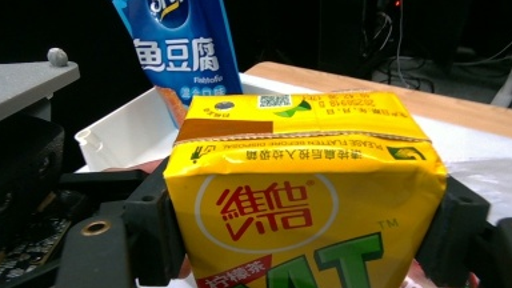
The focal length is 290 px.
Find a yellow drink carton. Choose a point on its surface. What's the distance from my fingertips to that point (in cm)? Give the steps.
Where the fingertips would meet: pixel (288, 179), depth ≈ 11.2 cm
Yellow drink carton: pixel (304, 203), depth ≈ 7.0 cm
Ahead = object depth - fingertip depth = 7.0 - 11.2 = -4.2 cm
Right of the fingertips ≈ 0.0 cm
Down from the fingertips ≈ 0.3 cm
Distance = √(ahead² + right² + down²) = √((-4.2)² + 0.0² + 0.3²) = 4.2 cm
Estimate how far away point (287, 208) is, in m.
0.071
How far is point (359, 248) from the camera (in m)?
0.076
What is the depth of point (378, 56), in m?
1.742
